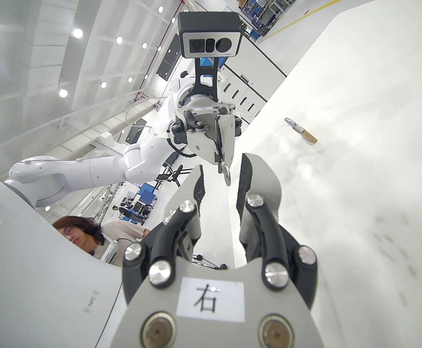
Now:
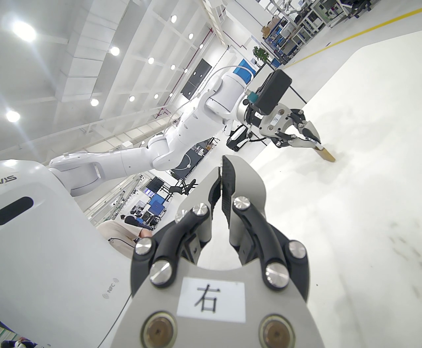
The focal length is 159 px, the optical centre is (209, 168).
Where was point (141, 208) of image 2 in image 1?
[132, 199]
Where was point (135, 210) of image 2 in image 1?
[125, 202]
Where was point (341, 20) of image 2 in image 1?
out of view
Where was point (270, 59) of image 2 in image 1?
[248, 31]
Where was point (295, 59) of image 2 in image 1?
[274, 29]
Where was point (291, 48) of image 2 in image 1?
[269, 18]
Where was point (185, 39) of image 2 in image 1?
[155, 12]
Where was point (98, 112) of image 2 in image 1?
[68, 103]
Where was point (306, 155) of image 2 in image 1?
[285, 137]
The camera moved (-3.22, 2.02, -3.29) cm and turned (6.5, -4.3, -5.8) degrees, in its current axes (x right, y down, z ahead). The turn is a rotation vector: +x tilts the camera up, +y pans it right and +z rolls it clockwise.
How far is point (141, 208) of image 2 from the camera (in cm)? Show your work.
Match in image 1: (132, 199)
Lens distortion: small
With the camera's turn undone = (132, 199) rotated by (-6.5, 4.3, 5.8) degrees = (141, 209)
Parallax in y = 209 − 208 = 1 px, too small to triangulate
Estimated depth ≈ 465.2 cm
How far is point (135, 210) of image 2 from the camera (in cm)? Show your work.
Match in image 1: (125, 202)
Lens distortion: small
With the camera's turn undone = (125, 202) rotated by (-6.5, 4.3, 5.8) degrees = (134, 212)
Parallax in y = 212 − 210 = 2 px, too small to triangulate
Estimated depth ≈ 459.4 cm
